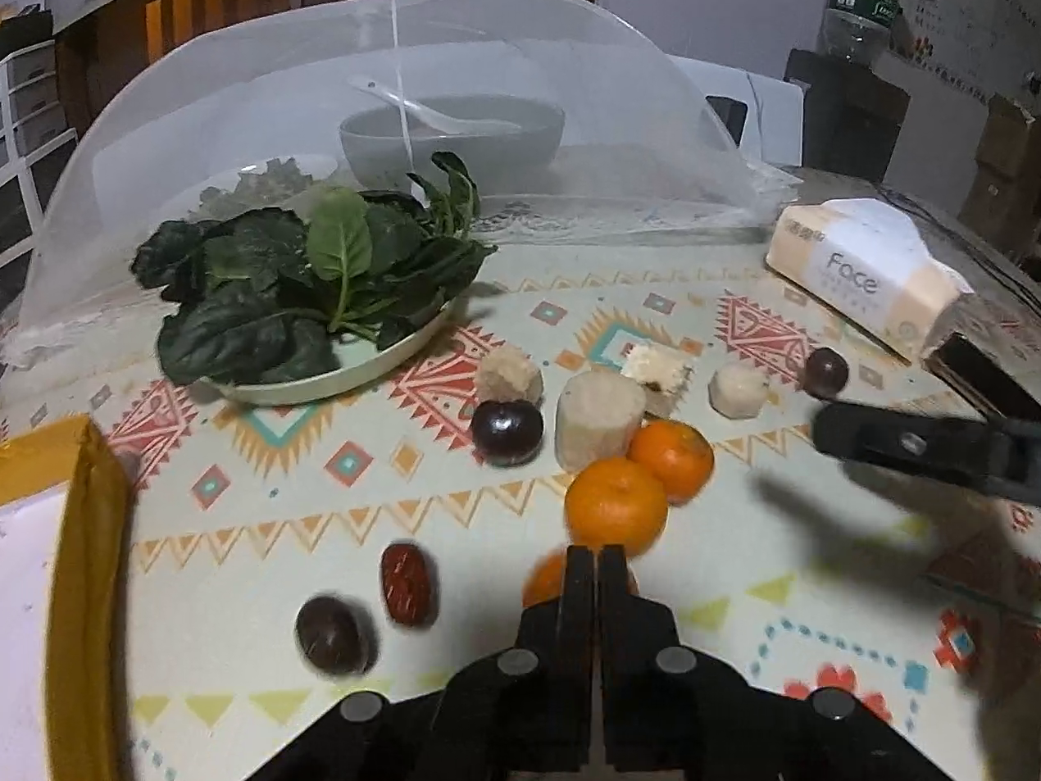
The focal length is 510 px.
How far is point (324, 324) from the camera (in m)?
0.23
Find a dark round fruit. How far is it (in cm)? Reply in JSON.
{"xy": [334, 633], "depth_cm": 12.8}
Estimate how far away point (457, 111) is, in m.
0.37
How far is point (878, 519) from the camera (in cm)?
20.9
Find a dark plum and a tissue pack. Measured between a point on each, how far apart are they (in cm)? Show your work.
Dark plum: at (506, 433), depth ≈ 19.6 cm
Tissue pack: at (867, 275), depth ≈ 29.7 cm
Offset in the image plane ≈ 24.5 cm
Depth offset = 29.7 - 19.6 = 10.1 cm
Straight-line distance = √(offset in the image plane² + depth offset²) = √(24.5² + 10.1²) = 26.5 cm
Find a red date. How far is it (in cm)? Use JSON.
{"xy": [408, 583], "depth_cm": 14.9}
